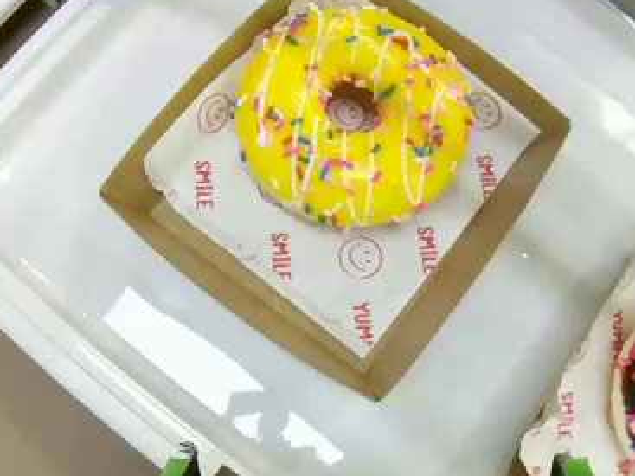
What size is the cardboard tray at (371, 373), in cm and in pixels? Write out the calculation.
Real span ≈ 13.6 cm
Opposite edges: (203, 65), (479, 271)
Span in the image = sqrt((479 - 203)^2 + (271 - 65)^2) = 344 px
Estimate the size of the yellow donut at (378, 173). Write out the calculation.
Real span ≈ 9.0 cm
Opposite edges: (249, 65), (455, 168)
Span in the image = sqrt((455 - 249)^2 + (168 - 65)^2) = 230 px
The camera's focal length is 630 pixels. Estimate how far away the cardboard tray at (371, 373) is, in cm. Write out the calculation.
Depth = focal length * real span / span in the image = 630 * 13.6 / 344 = 24.9 cm
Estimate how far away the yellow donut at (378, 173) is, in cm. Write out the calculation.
Depth = focal length * real span / span in the image = 630 * 9.0 / 230 = 24.7 cm
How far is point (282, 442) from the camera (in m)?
0.24
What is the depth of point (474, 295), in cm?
25.8
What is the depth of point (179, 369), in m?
0.24
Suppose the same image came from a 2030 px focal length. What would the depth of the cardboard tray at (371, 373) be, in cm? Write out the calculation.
Depth = focal length * real span / span in the image = 2030 * 13.6 / 344 = 80.3 cm
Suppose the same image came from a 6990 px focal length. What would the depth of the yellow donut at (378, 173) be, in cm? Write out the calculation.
Depth = focal length * real span / span in the image = 6990 * 9.0 / 230 = 273.5 cm
